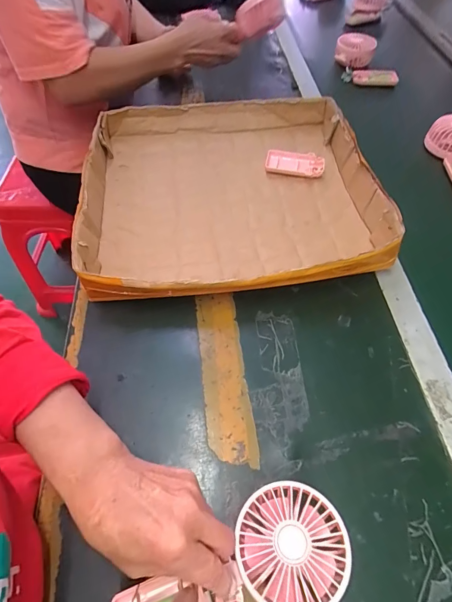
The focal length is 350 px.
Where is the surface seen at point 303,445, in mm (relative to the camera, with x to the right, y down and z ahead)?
(79, 147, 351)

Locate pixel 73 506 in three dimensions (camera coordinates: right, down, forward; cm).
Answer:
(-10.5, 14.1, 23.7)

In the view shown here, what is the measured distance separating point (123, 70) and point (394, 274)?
0.535 metres

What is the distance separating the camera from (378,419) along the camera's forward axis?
0.367 m

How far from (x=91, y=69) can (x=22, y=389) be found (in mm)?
527

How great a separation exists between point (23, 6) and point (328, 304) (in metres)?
0.535

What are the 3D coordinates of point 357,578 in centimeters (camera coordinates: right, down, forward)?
(11.2, 23.6, 29.4)

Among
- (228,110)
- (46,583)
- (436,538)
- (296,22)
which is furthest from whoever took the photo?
(296,22)

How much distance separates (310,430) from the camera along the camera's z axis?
35.9 centimetres

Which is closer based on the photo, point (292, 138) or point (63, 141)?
point (292, 138)

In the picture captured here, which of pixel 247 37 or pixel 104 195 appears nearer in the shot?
pixel 104 195

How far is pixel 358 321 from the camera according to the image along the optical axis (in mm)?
428

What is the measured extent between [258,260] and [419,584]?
0.366 m

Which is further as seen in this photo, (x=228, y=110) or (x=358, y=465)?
(x=228, y=110)

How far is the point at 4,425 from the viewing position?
25.8 cm

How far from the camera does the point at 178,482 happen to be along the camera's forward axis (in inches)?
9.97

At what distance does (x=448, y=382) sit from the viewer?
382 mm

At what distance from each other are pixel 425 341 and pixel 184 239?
337 mm

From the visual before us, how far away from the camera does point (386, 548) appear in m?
0.306

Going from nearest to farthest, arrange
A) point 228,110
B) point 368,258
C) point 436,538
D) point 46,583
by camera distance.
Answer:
point 46,583, point 436,538, point 368,258, point 228,110

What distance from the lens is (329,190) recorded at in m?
0.549

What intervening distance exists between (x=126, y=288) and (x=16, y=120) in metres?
0.538

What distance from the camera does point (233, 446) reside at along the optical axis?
0.350 metres
